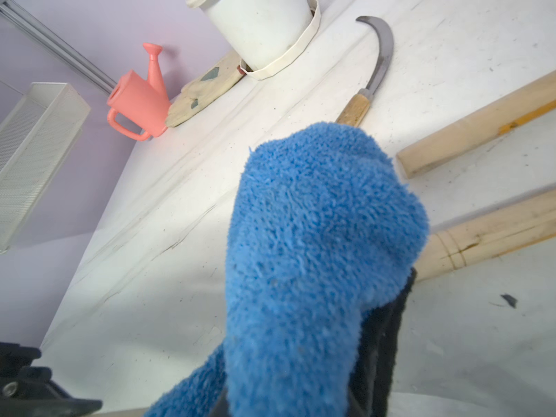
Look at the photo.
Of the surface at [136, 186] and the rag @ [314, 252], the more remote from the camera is the surface at [136, 186].
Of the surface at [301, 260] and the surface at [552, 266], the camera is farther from the surface at [552, 266].
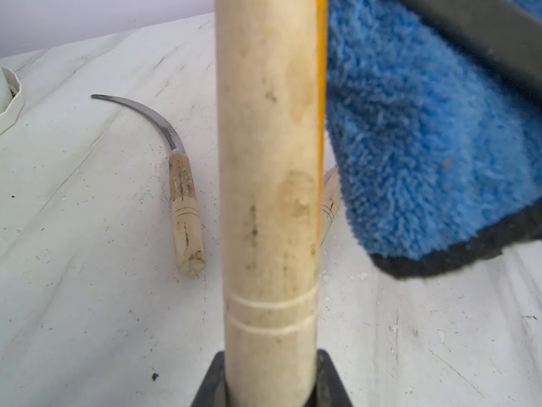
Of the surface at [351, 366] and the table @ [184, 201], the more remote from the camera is the table @ [184, 201].
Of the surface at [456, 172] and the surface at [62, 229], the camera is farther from the surface at [62, 229].
